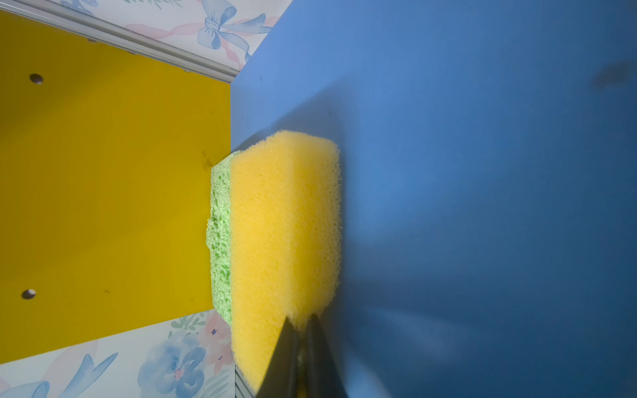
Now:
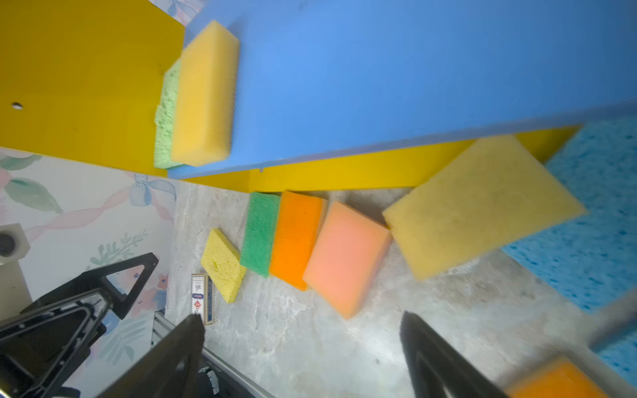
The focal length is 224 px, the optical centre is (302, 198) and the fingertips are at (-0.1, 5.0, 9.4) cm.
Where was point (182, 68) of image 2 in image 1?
[232, 185]
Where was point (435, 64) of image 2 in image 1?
out of view
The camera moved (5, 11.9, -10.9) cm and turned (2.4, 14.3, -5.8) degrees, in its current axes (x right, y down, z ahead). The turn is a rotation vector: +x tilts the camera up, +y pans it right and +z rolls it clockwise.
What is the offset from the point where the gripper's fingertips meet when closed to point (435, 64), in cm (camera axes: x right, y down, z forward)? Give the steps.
Same point in image 1: out of view, so can't triangulate
Depth ≈ 10.2 cm
Right of the camera ≈ 6.1 cm
Down from the camera ≈ -5.8 cm
Offset = (right, down, depth) − fingertips = (6.1, -5.8, 10.2) − (-0.1, 5.0, 9.4) = (6.2, -10.8, 0.8) cm
Between the fingers? no
